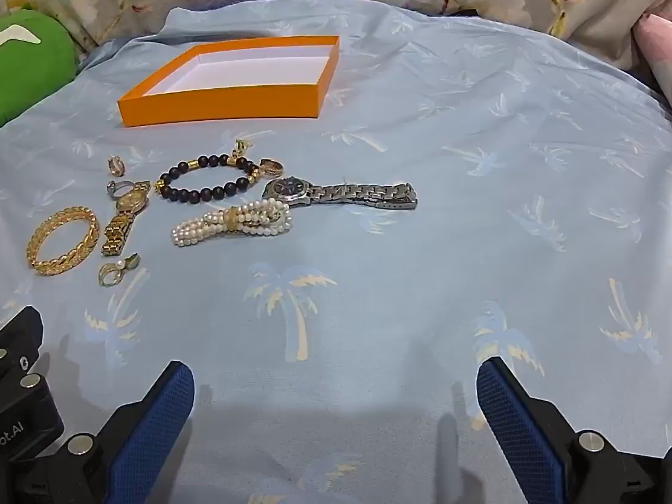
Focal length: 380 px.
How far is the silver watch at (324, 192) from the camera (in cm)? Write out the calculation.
Physical span: about 9.1 cm
Edge pixels: (264, 191), (416, 195)
Apparent span = sqrt((416 - 264)^2 + (195 - 191)^2) = 152 px
Distance = focal length * physical span / apparent span = 380 * 9.1 / 152 = 22.8 cm
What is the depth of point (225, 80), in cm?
39.6
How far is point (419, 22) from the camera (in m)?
0.471
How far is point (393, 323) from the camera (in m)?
0.161
